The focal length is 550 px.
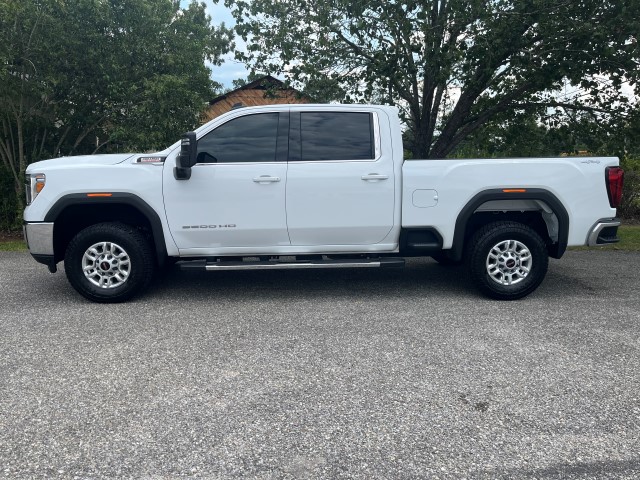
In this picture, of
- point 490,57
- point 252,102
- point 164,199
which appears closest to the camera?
point 164,199

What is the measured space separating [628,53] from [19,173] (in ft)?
37.2

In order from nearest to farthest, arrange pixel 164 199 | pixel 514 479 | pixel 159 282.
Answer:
1. pixel 514 479
2. pixel 164 199
3. pixel 159 282

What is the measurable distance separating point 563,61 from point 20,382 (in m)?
9.20

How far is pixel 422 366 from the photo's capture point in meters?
4.05

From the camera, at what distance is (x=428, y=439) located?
3.02m

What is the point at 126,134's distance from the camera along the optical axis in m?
10.2

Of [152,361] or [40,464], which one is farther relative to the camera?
[152,361]

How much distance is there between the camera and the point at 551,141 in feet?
39.2

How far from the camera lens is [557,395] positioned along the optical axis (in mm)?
3557

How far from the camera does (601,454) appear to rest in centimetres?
287

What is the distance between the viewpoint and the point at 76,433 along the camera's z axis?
308 cm

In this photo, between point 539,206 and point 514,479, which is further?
point 539,206

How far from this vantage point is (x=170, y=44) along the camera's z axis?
10977mm

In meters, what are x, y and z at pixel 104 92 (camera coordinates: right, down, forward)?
(-4.21, -2.88, 10.77)

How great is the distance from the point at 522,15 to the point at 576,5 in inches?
41.9

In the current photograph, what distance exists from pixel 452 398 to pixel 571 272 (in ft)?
15.5

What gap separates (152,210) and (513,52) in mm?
6647

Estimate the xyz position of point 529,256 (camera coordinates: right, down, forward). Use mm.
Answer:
(2228, 175, 5855)

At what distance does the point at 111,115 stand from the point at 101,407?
28.4 feet

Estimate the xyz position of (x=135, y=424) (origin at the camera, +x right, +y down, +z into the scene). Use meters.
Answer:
(-1.07, 1.07, 3.18)

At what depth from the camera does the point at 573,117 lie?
11.5 metres
